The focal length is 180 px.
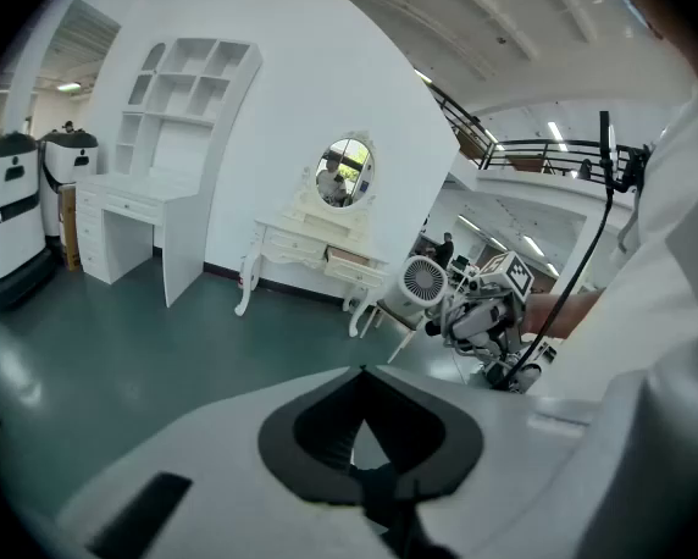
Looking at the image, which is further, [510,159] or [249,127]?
[510,159]

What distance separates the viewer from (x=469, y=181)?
130.64 inches

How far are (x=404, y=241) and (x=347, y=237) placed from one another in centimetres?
69.4

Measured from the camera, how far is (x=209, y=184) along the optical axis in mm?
1248

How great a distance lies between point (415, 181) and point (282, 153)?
123.0 centimetres

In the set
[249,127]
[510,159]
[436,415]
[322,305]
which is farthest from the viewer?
[510,159]

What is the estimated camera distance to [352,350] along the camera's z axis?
5.031 feet

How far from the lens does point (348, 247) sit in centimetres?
136.4

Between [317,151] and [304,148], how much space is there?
0.112m

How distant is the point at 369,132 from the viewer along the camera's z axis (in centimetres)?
132.6

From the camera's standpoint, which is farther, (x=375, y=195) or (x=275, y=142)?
(x=375, y=195)

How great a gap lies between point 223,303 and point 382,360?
144.1 cm

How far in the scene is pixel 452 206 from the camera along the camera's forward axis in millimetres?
4307

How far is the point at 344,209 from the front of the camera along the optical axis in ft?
5.166

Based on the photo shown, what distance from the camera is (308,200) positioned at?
4.832 ft

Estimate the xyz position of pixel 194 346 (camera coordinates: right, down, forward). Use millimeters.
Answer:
(-967, 412, 933)

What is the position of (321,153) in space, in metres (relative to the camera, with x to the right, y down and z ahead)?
(-0.232, -1.032, 1.334)

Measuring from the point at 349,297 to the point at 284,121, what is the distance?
5.601 feet

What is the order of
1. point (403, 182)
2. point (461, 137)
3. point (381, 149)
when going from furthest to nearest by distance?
point (461, 137), point (403, 182), point (381, 149)

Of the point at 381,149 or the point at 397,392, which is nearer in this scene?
the point at 397,392

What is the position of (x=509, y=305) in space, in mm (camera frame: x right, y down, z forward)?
(239, 39, 220)

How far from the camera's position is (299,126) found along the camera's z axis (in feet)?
3.932

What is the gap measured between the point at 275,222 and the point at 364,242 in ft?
2.945
